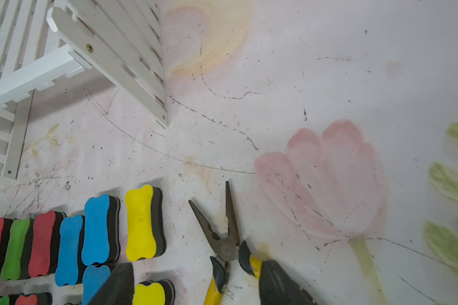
Quick one: is the yellow eraser at pixel (x=146, y=245) under 2 centimeters wide?
no
i need the depth for the yellow eraser at pixel (x=146, y=245)
A rough figure will do.
From the look of it, the yellow eraser at pixel (x=146, y=245) is 24 centimeters from the camera.
Width of the blue eraser at pixel (x=102, y=209) please. A rough figure will do.
Measured across, the blue eraser at pixel (x=102, y=209) comes to 4 centimeters.
